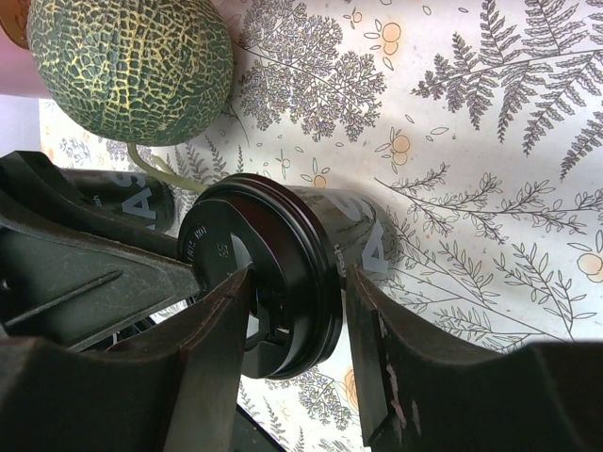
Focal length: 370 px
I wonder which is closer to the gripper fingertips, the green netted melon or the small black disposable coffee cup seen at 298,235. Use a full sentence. Between the green netted melon and the small black disposable coffee cup seen at 298,235, the end effector is closest to the small black disposable coffee cup.
